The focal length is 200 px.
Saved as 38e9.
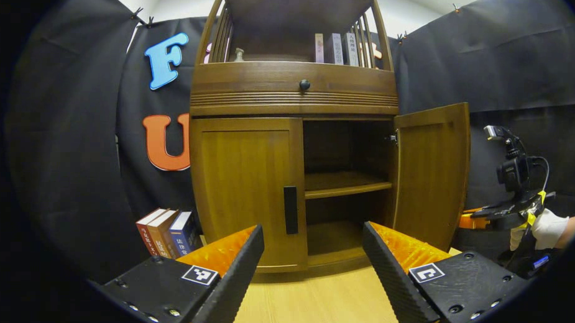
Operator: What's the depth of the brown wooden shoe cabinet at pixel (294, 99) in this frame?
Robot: Approx. 0.432 m.
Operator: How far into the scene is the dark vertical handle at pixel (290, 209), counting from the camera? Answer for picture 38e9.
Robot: Approx. 0.452 m.
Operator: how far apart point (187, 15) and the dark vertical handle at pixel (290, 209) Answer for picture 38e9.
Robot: Approx. 1.245 m.
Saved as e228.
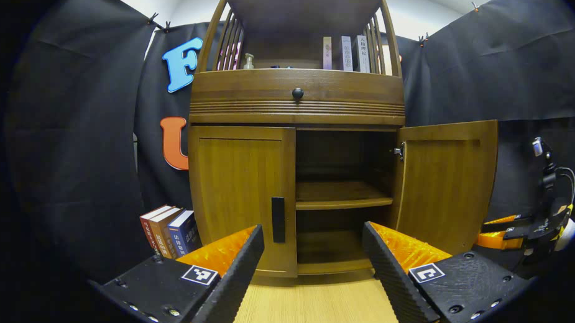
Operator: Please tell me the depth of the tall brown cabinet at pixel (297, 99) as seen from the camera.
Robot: Approx. 0.424 m.
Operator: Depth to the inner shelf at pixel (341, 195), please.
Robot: Approx. 0.538 m.
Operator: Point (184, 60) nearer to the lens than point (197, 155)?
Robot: No.
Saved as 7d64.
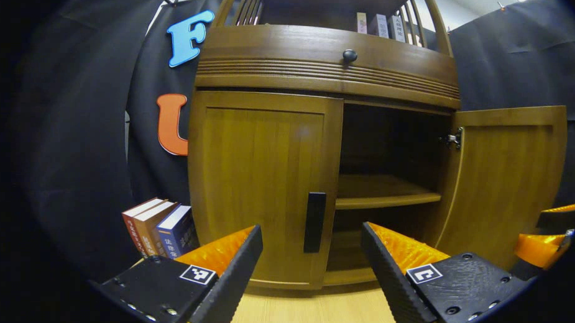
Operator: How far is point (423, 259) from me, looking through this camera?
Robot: Approx. 0.080 m.
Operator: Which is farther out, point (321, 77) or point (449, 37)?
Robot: Point (449, 37).
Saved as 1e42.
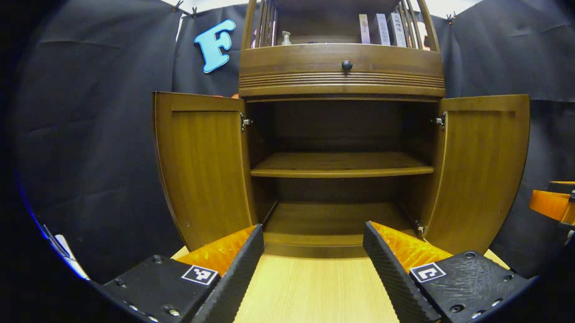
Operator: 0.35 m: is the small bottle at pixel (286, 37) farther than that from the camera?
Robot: Yes.
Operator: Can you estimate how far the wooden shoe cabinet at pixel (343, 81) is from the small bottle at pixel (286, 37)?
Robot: Approx. 0.464 m.
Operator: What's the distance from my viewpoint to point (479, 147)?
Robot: Approx. 0.254 m.
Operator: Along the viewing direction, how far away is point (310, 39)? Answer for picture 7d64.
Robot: Approx. 0.286 m.
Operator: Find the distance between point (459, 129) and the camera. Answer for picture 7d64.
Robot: Approx. 0.280 m.
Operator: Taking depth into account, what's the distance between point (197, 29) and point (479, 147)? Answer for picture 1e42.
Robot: Approx. 1.348 m.
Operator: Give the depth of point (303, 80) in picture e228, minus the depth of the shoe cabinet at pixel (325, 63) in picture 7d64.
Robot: 0.128 m.
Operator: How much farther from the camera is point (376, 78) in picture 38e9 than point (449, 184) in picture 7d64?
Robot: 0.130 m.
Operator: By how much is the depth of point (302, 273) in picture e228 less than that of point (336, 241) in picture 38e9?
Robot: 0.142 m.
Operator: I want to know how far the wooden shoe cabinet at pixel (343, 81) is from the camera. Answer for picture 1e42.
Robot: Approx. 0.412 m.
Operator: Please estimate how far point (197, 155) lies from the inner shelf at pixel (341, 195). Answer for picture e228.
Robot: Approx. 0.400 m.
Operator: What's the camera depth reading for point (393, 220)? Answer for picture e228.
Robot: Approx. 0.454 m.
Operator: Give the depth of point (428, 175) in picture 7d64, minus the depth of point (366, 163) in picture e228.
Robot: -0.289 m.
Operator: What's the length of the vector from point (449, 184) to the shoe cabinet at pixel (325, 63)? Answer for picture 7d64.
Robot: Approx. 0.380 m.
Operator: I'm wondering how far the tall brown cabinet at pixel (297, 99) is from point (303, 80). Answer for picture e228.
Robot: Approx. 0.055 m.
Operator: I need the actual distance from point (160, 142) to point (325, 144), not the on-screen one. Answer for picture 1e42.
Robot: Approx. 0.642 m.
